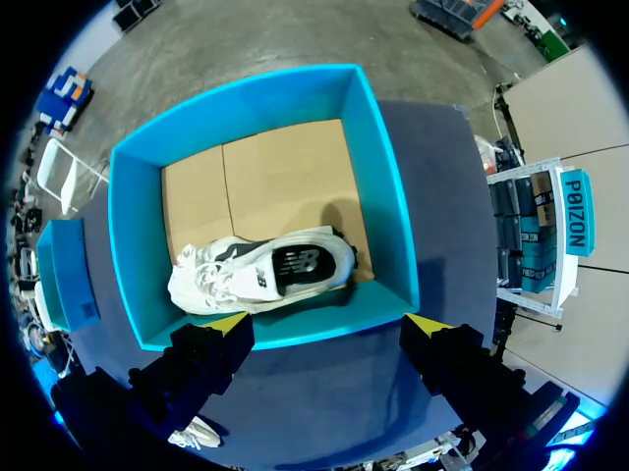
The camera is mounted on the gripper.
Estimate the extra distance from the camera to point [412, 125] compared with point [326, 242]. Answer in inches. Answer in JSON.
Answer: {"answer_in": 4.6}
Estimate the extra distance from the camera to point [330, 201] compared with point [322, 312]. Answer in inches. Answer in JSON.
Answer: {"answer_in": 3.2}
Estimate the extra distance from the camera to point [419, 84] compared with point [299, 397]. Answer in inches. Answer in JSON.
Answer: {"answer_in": 29.4}
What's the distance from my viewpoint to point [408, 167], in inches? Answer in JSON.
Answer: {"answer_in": 13.3}
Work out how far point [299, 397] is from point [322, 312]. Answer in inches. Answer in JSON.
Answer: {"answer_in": 10.2}
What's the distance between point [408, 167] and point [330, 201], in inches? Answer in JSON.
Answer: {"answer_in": 6.2}
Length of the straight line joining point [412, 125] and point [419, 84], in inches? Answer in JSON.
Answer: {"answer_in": 50.7}
